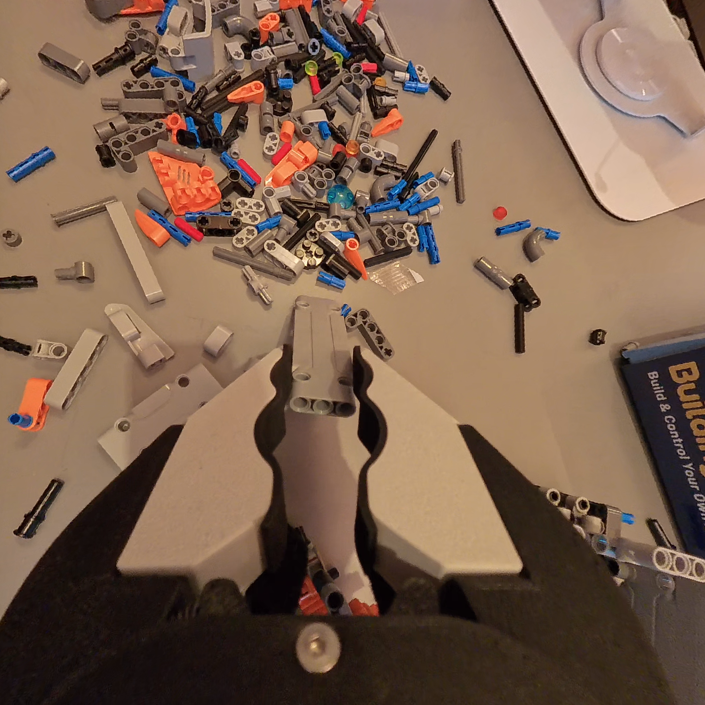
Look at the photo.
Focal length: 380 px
The camera depth at the point at (x=400, y=514) is 70mm.
The distance from the camera to the point at (x=648, y=100) comes out to 321mm.
Comparing the point at (x=341, y=698) with the point at (x=595, y=204), the nearer to the camera is the point at (x=341, y=698).
The depth of the point at (x=684, y=9) is 385mm.
